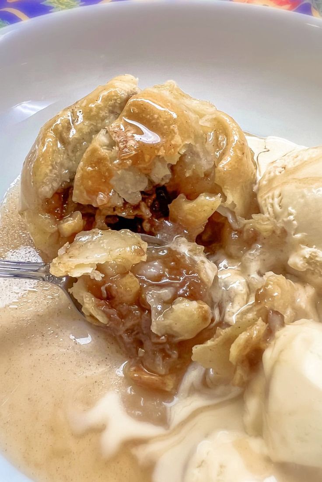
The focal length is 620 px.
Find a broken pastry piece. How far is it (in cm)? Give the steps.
Pixel: (134, 166)
Edges: (22, 181), (250, 152)
Size in pixels = sqrt((250 - 22)^2 + (181 - 152)^2) = 230 px
True size: about 9.0 cm
Distance = focal length * true size / size in pixels = 620 * 9.0 / 230 = 24.3 cm
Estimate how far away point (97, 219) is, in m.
0.25
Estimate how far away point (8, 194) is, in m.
0.30
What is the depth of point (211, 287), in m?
0.24
